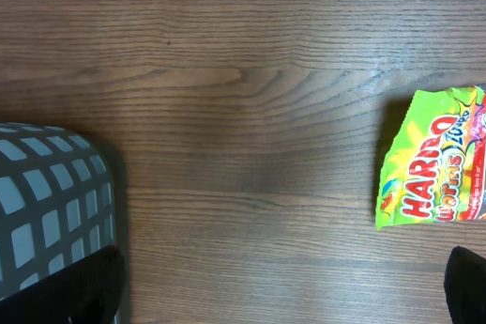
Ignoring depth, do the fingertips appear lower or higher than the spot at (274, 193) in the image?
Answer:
lower
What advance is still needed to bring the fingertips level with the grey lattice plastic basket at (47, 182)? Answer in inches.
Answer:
4.1 inches
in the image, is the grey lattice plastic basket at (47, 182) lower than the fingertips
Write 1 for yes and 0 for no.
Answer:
0
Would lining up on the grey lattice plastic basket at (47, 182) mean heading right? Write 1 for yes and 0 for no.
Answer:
0
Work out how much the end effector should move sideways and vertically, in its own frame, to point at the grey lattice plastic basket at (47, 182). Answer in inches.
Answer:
left: 6.2 inches and down: 1.3 inches
